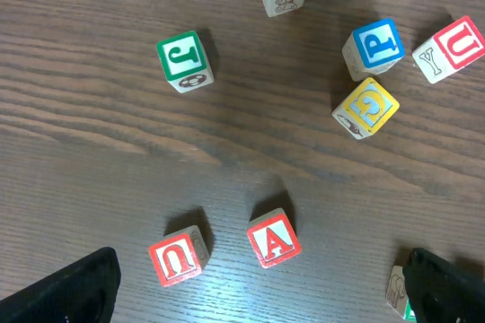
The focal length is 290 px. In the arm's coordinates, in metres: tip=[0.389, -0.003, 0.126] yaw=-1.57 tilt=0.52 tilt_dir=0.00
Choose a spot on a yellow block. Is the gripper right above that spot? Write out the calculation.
Yellow block: at (365, 106)
Spot straight below the gripper: (257, 220)
Gap right in the picture ~ 0.074 m
Gap up in the picture ~ 0.080 m
Picture right, in the arm's axes = (cos(yaw), sin(yaw)) = (cos(-1.57), sin(-1.57)) = (0.001, -1.000)
Picture up, in the arm's axes = (-sin(yaw), cos(yaw)) = (1.000, 0.001)
Move = gap right * picture right + gap up * picture up = 0.074 * (0.001, -1.000) + 0.080 * (1.000, 0.001) = (0.080, -0.074) m
Goal = tip + move = (0.389, -0.003) + (0.080, -0.074) = (0.469, -0.077) m
Distance to move = sqrt(0.080**2 + (-0.074)**2) = 0.109 m
Lined up (within 0.02 m)? 0.109 >= 0.02, so no
